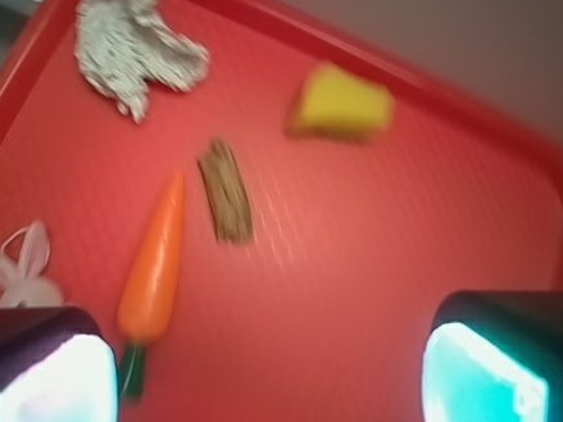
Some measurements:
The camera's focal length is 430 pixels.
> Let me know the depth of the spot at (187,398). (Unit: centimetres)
Approximately 25 cm.
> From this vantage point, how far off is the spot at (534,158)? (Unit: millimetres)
Approximately 312 mm.
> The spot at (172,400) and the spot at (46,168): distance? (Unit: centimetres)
Approximately 16 cm.
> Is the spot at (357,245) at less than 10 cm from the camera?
No.
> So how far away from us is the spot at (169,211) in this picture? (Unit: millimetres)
Approximately 248 mm.
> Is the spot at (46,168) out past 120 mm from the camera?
Yes.
